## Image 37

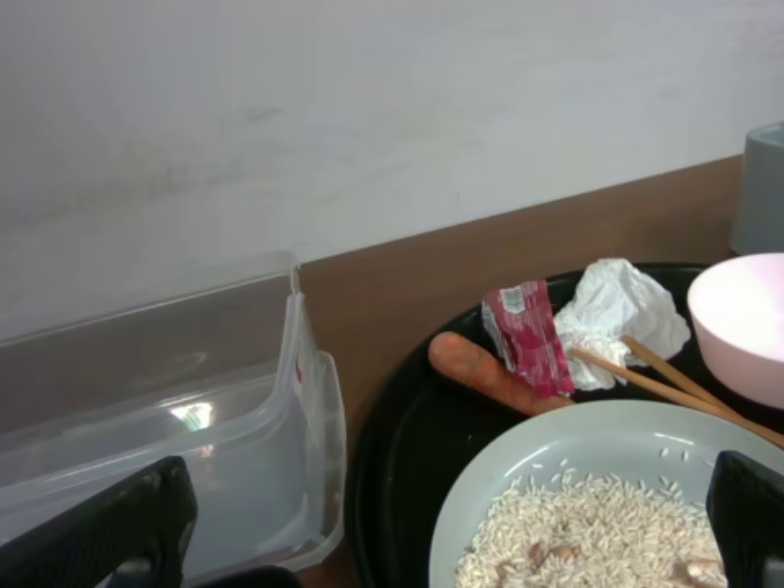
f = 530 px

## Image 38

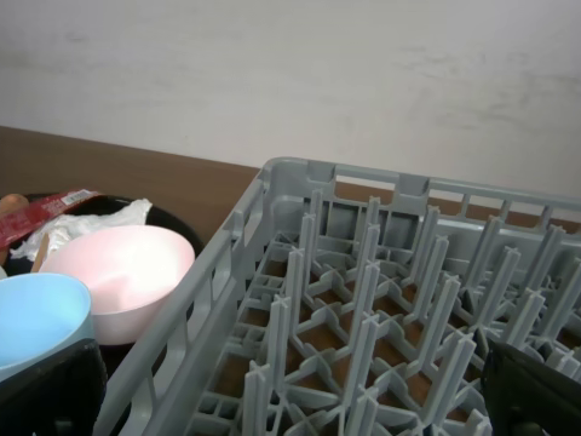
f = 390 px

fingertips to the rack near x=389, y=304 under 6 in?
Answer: Nope
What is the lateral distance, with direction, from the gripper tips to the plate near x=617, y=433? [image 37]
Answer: 3.7 in to the right
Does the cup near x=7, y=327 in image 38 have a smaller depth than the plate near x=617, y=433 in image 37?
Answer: Yep
